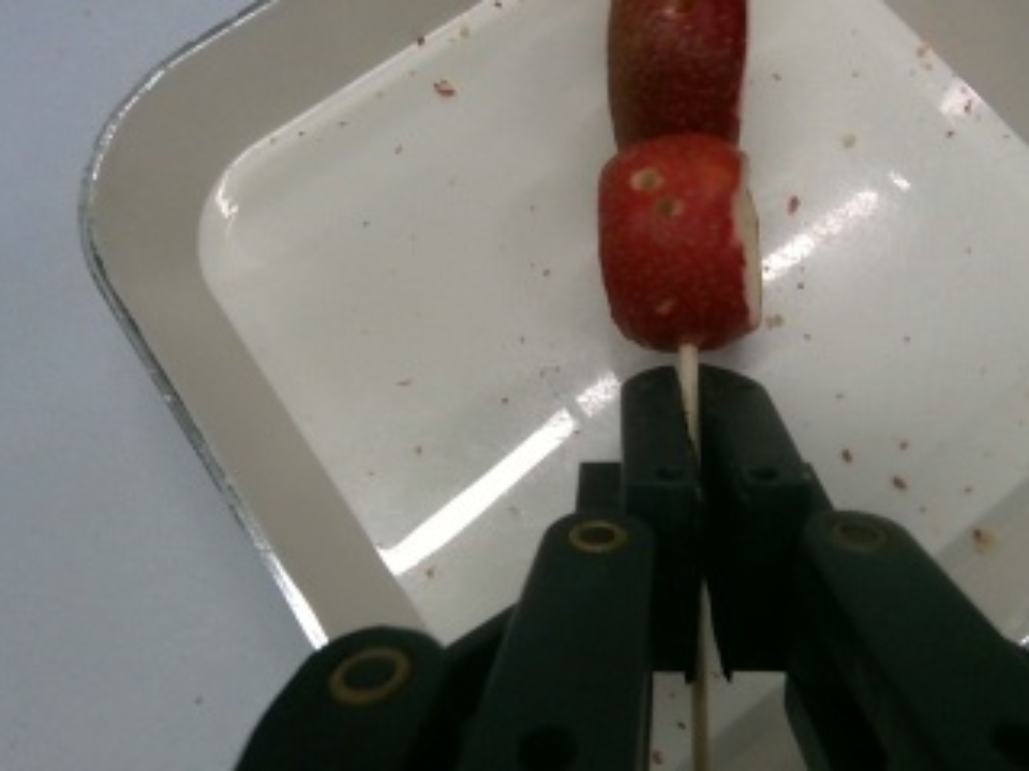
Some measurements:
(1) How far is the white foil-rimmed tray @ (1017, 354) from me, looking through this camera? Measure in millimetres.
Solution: Roughly 118 millimetres.
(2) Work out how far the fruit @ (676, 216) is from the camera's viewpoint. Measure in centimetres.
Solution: It's roughly 8.5 centimetres from the lens.
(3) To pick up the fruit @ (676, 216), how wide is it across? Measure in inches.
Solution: It's about 0.8 inches across.
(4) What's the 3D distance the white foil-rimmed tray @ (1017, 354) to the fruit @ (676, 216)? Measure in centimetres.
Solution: Straight line: 7.1 centimetres.
